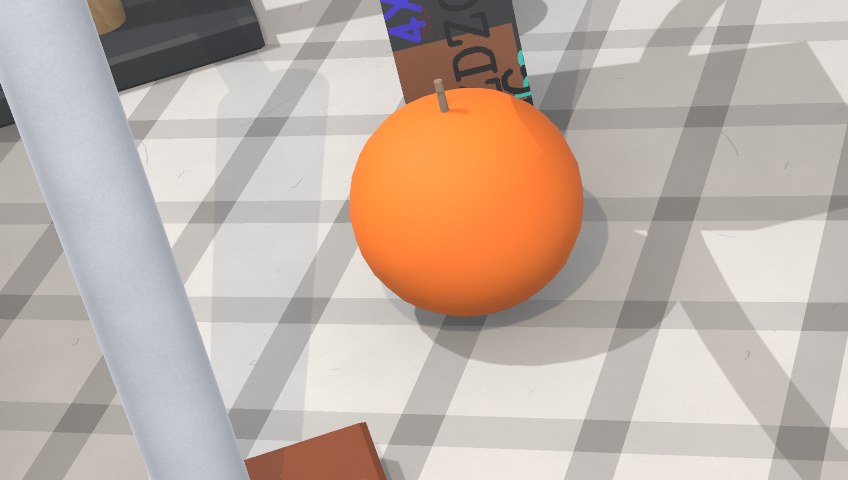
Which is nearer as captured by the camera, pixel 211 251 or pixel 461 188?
pixel 461 188

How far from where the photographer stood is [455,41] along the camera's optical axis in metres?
0.612

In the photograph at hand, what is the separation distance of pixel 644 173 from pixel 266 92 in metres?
0.170

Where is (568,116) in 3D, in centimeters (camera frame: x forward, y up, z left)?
(69.1, 4.3, -5.0)

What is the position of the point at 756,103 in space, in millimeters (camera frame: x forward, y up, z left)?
(672, 46, -113)

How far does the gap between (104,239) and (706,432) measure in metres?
0.185

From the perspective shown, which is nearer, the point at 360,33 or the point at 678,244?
the point at 678,244

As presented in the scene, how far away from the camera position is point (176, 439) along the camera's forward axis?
47.4 cm

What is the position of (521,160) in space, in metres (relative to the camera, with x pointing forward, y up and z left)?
(0.569, 0.023, -0.028)

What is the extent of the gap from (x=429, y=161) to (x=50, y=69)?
0.171 meters

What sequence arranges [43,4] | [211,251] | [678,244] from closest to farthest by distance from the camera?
[43,4], [678,244], [211,251]

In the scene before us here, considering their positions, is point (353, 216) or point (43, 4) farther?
point (353, 216)

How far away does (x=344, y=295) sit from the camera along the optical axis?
0.629 m

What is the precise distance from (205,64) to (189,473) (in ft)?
1.069

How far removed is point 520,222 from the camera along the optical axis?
56.7cm

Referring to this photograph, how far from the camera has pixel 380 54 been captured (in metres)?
0.757

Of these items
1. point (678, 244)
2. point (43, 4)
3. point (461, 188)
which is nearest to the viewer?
point (43, 4)

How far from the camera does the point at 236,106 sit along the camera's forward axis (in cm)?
74.7

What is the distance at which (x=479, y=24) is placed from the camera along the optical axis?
0.610 meters

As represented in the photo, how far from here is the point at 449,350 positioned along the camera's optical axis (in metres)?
0.594

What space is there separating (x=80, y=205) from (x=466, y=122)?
166 mm

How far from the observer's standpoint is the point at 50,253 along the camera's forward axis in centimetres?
68.8

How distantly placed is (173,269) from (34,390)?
0.181 metres
